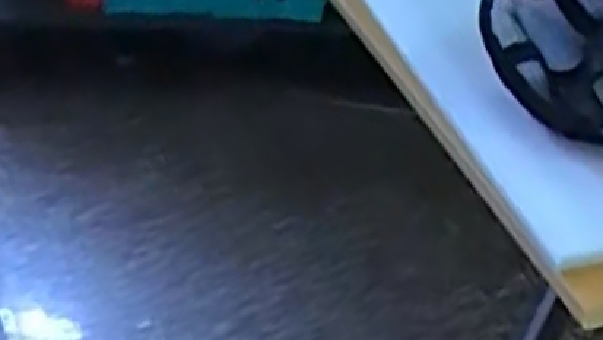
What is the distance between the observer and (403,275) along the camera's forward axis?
1388 mm

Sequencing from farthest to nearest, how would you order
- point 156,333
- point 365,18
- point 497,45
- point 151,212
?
point 151,212 → point 156,333 → point 365,18 → point 497,45

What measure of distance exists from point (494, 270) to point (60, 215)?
59.1 centimetres

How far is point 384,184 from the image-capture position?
1.469 m

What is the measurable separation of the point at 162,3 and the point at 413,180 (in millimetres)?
572

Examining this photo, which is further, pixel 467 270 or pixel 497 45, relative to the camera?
pixel 467 270

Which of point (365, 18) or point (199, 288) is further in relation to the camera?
point (199, 288)

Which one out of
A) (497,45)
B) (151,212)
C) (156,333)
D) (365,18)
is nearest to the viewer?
(497,45)

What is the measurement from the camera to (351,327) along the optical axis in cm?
132.9

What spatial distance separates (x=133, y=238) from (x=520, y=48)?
38.23 inches

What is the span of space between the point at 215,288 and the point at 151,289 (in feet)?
0.267

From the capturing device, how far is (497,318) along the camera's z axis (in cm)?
127.1

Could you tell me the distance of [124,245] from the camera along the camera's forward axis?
4.915ft

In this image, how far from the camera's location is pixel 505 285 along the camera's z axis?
131.8 cm

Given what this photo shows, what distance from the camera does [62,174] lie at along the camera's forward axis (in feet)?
5.283

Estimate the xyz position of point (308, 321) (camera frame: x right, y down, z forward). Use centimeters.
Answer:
(0.9, 18.0, 134.2)

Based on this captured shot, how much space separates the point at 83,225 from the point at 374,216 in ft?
1.304

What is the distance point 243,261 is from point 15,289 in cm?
28.7

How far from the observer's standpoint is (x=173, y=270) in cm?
143.8

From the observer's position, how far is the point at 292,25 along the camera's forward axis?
5.463 ft

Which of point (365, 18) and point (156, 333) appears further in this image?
point (156, 333)

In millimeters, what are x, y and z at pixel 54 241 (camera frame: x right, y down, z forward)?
(-326, 94, 1497)

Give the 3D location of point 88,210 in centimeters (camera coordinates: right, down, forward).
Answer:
(-29.2, 5.6, 154.8)
